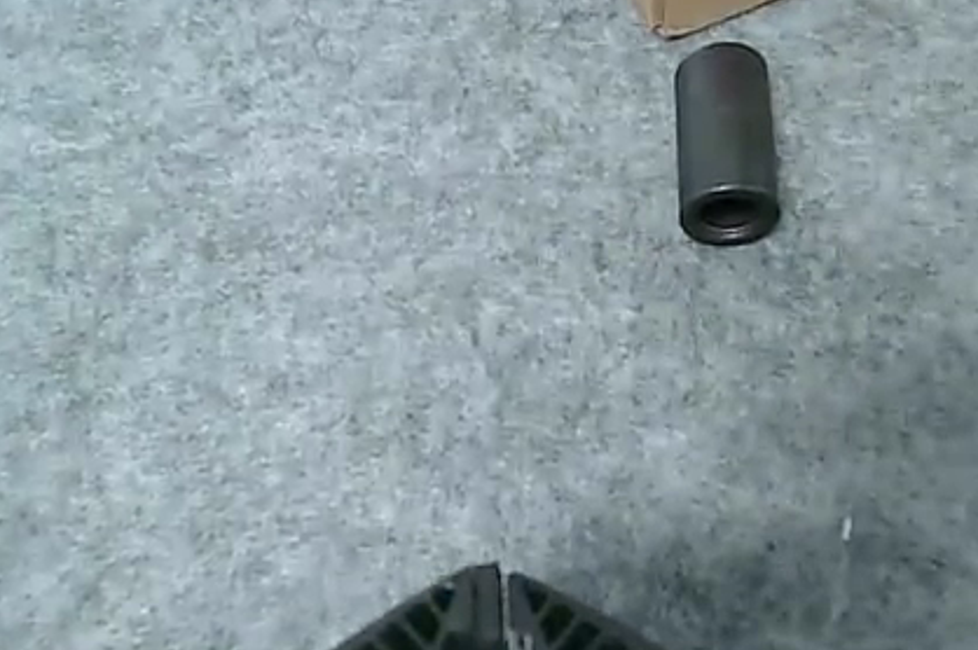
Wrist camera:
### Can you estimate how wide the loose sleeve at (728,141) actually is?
Approximately 1.8 centimeters

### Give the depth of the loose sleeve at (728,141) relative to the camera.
Approximately 19.1 centimeters

